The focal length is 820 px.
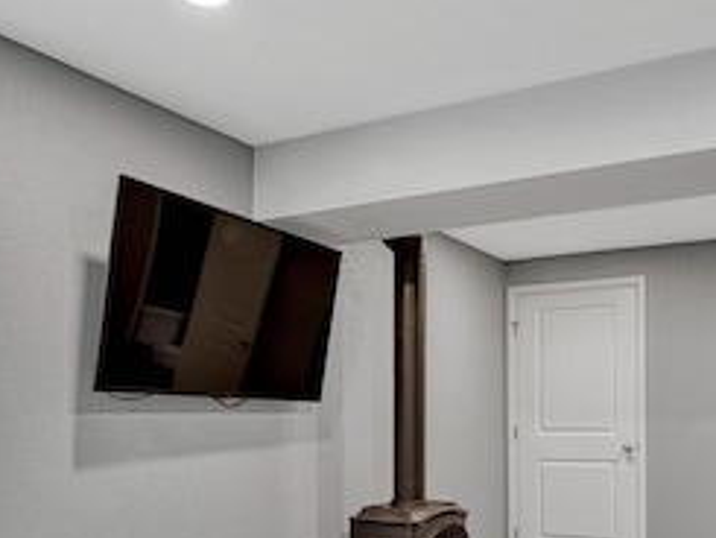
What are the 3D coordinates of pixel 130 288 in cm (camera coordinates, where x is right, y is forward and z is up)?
(-77, 306, -9)

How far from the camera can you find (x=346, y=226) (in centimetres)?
389

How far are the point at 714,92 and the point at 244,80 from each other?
167cm

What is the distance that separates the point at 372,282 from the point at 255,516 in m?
1.52

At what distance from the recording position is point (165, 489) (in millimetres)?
3335

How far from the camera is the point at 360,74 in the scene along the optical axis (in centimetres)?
313

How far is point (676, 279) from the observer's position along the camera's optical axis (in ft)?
17.6

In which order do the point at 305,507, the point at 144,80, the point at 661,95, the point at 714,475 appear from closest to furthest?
1. the point at 661,95
2. the point at 144,80
3. the point at 305,507
4. the point at 714,475

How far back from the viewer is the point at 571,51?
2851 millimetres

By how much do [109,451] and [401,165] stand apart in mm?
1571

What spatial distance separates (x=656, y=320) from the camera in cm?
539

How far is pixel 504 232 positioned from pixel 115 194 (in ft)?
8.41

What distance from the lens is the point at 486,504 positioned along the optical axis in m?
5.56

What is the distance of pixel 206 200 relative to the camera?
3.72 m

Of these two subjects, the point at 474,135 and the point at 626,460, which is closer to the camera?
the point at 474,135

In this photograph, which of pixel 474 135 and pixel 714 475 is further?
pixel 714 475

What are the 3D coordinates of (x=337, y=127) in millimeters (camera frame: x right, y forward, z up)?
(-60, 3648, 569)

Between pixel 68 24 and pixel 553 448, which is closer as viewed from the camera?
pixel 68 24

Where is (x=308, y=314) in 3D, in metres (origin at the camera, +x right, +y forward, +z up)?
(-0.21, 3.84, -0.22)

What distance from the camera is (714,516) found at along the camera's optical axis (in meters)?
4.96

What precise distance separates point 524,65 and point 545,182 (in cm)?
43

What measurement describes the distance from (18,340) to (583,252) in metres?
3.91

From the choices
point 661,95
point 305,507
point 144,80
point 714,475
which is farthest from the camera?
point 714,475
